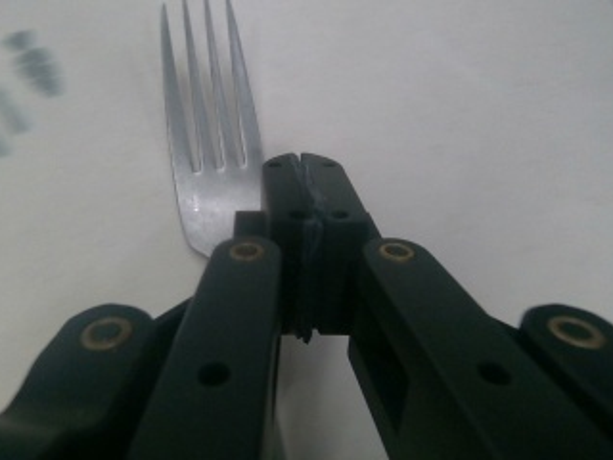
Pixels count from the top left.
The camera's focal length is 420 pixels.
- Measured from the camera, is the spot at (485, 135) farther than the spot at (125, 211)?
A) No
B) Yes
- B
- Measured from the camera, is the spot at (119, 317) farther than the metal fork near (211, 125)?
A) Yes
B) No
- B
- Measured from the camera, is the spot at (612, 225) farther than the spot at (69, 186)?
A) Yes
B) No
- A
